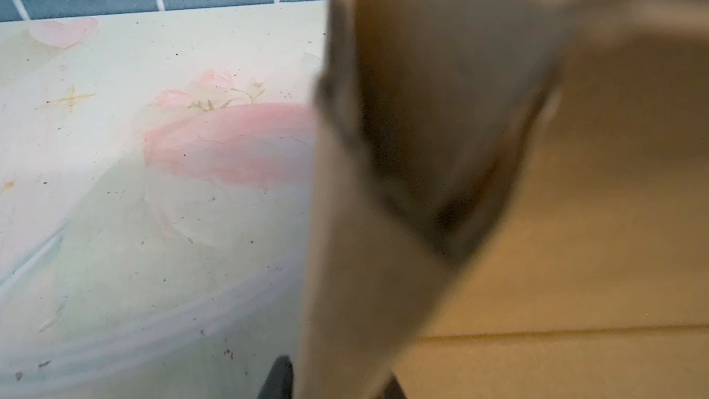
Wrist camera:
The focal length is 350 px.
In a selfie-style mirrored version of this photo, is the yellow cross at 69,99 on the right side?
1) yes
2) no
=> 1
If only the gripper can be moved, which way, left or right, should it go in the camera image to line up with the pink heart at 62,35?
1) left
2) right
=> 1
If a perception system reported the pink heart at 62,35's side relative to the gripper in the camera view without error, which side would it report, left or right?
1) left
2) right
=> 1
